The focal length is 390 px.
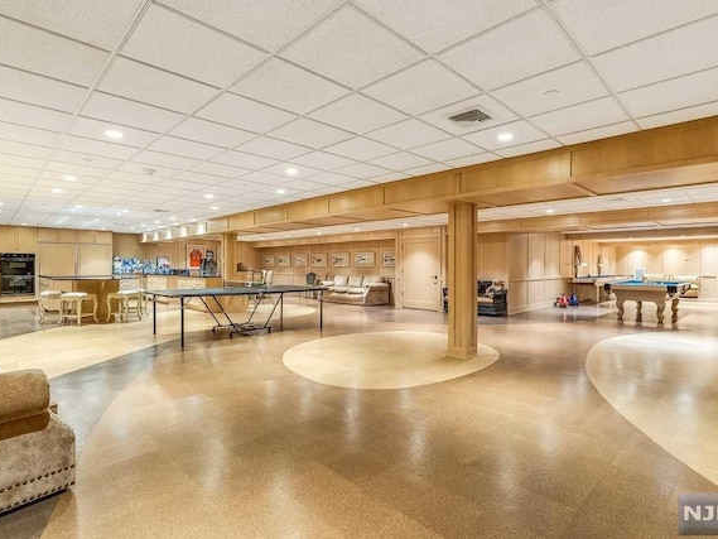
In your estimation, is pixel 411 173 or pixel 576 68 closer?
pixel 576 68

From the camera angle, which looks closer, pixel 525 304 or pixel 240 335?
pixel 240 335

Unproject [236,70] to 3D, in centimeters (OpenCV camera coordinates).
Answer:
(-83, -136, 271)

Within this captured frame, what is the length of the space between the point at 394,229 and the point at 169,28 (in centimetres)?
1084

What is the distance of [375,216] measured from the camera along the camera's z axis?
742 cm

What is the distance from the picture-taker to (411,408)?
12.3ft

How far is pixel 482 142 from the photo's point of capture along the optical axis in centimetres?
414

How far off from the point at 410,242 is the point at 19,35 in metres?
11.1

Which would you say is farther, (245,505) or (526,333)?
(526,333)

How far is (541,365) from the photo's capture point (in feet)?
17.4

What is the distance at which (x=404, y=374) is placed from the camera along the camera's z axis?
4.95 m

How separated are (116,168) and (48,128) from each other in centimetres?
164

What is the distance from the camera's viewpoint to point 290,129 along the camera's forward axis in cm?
385

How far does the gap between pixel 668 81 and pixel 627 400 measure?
2978mm

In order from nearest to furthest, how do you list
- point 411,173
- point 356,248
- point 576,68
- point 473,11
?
point 473,11 → point 576,68 → point 411,173 → point 356,248

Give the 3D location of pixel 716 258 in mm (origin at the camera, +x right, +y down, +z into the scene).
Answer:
(14324, -454, 15185)

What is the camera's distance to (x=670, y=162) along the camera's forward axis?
357 cm

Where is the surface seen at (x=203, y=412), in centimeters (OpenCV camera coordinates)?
(-143, 132, 371)

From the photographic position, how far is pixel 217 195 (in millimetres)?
7435

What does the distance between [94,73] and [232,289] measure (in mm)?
5258

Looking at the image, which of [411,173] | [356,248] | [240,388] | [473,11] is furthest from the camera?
[356,248]

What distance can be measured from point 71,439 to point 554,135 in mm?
4674

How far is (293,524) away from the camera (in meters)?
2.10
